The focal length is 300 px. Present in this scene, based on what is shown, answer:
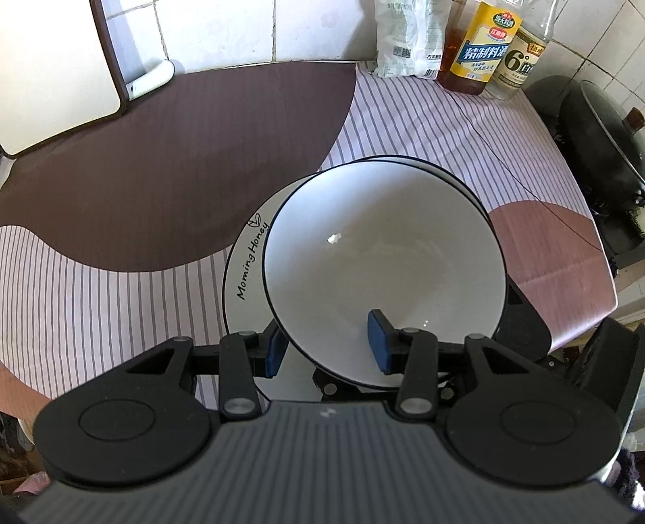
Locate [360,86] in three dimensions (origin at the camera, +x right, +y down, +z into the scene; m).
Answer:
(0.044, -0.214, 0.353)

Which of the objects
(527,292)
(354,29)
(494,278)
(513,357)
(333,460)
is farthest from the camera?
(354,29)

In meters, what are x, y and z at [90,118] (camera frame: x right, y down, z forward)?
(-0.315, -0.176, 0.281)

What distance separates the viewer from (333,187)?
156mm

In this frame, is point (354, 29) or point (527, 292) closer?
point (527, 292)

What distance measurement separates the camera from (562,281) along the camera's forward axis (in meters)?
0.293

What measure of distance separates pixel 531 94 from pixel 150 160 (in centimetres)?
67.6

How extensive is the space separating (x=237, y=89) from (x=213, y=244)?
0.674 feet

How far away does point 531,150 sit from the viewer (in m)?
0.362

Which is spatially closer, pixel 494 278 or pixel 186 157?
pixel 494 278

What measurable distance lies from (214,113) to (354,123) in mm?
164

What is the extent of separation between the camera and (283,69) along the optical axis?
0.350 metres

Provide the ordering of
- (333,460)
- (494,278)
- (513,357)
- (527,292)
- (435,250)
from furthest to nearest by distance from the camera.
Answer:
(527,292) > (435,250) > (494,278) > (513,357) > (333,460)

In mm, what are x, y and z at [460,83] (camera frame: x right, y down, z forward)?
(196, -244, 362)

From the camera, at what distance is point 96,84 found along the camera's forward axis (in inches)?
9.61

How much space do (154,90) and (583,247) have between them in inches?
24.92

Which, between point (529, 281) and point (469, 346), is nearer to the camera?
point (469, 346)

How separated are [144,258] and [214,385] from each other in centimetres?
13.5

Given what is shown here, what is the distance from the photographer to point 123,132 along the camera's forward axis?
29.1cm

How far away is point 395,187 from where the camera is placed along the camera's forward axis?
16.1 centimetres

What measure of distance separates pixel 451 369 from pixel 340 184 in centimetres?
10.6

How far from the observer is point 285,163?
0.299 metres

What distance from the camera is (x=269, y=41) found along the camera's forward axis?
33.0 cm
